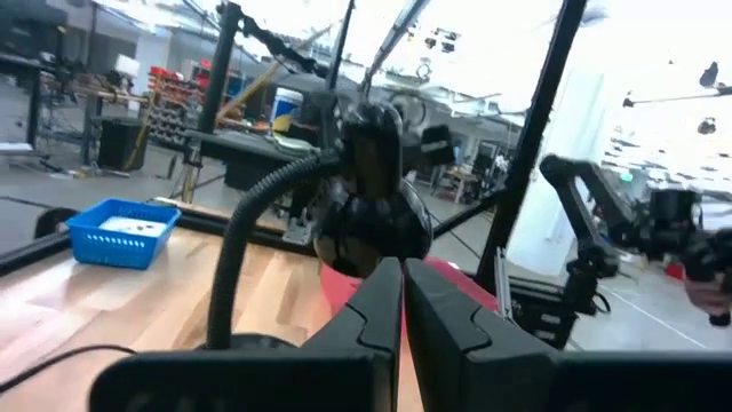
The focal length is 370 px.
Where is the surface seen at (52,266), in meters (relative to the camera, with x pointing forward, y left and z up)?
(0.495, 0.429, -0.077)

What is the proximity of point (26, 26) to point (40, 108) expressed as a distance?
2.225 feet

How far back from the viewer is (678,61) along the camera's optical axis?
362.2 cm

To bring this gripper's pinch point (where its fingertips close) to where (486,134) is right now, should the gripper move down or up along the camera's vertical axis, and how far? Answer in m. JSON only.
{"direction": "up", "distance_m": 0.863}

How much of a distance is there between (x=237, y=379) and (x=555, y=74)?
79.7 cm

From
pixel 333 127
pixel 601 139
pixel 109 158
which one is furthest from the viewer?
pixel 601 139

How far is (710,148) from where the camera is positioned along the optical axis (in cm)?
385.0

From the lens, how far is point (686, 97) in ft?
12.335

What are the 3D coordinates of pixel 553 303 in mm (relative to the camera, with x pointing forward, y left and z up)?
(832, -416, -214)

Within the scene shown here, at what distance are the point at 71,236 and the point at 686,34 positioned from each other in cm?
495.8

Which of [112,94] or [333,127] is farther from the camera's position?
[112,94]

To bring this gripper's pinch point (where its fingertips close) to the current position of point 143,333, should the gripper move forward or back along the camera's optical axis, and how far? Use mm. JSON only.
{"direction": "forward", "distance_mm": 312}

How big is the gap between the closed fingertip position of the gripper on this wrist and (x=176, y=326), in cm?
43.5

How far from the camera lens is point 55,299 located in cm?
43.7

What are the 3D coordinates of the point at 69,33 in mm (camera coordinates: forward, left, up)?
(3527, 2890, 1690)

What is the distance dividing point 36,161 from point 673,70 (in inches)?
221.39

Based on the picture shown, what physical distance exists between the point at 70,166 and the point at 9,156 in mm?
370

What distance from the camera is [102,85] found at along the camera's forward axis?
3576 millimetres

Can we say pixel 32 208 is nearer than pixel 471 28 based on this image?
Yes

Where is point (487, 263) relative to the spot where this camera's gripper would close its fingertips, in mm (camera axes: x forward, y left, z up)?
(692, -247, -99)

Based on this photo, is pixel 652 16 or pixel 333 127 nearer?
pixel 333 127

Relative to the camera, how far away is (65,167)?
265.2 cm

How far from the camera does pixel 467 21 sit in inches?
159.50

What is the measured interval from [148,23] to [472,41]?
3444mm

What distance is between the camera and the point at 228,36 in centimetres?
104.0

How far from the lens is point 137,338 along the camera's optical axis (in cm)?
41.3

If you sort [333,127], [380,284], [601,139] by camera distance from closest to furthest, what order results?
[380,284] < [333,127] < [601,139]
